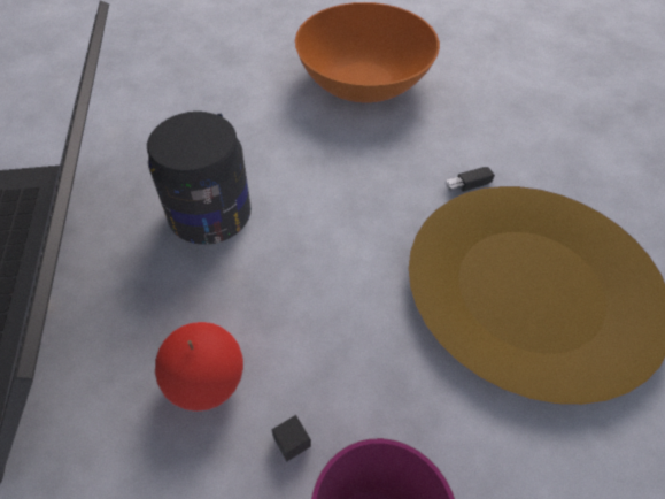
### please estimate depth for the surface at (x=374, y=67)
roughly 679 mm

### Find the distance between the jar at (x=200, y=176) and the camera.
roughly 433 mm

### Tell me which of the bowl at (x=366, y=50) and the plug at (x=471, y=179) is more distant from the lens.
the bowl

### From where the camera is, is the surface at (x=125, y=434) the more distant one compared to the surface at (x=484, y=252)? Return a boolean.
false

